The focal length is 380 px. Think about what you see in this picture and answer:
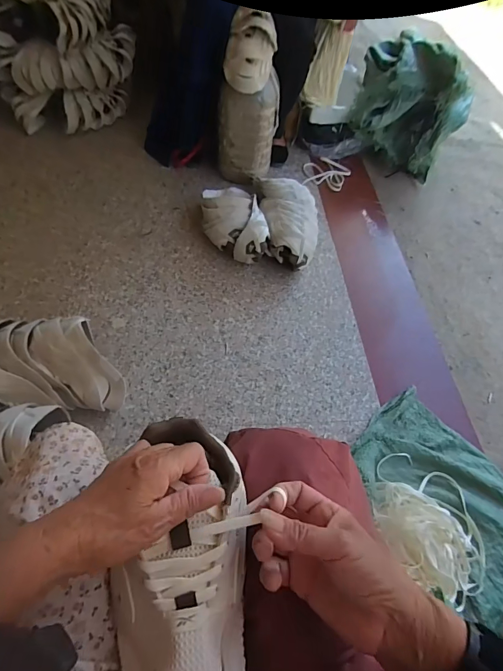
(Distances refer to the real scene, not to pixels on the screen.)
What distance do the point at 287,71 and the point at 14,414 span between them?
4.060ft

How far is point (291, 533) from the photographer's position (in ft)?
0.93

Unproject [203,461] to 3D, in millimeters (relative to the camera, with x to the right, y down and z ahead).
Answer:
(-40, 107, 322)

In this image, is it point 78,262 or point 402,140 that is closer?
point 78,262

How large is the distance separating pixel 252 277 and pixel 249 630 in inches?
35.63

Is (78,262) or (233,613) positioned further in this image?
(78,262)

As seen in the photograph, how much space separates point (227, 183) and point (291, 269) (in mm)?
482

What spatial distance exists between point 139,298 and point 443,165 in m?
1.62

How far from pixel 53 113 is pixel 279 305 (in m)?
1.20

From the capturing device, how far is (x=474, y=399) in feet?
3.24

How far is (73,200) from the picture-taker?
4.080 feet

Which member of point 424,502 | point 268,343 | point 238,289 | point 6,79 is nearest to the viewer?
point 424,502

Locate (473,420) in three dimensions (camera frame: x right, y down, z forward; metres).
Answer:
(0.550, 0.210, 0.944)

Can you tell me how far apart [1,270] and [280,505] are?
1072 mm

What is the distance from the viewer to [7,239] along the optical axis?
1115 mm

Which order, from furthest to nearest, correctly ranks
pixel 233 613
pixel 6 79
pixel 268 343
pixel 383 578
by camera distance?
pixel 6 79
pixel 268 343
pixel 233 613
pixel 383 578

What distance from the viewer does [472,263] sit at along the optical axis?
1395 mm

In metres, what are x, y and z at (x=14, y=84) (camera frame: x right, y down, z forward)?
(-0.888, -0.940, 1.424)

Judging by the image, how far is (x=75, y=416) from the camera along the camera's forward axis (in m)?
0.82

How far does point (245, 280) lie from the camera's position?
1.11m

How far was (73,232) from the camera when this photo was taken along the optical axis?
1.15m

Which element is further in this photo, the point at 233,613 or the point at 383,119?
the point at 383,119

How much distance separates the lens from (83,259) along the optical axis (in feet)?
3.58
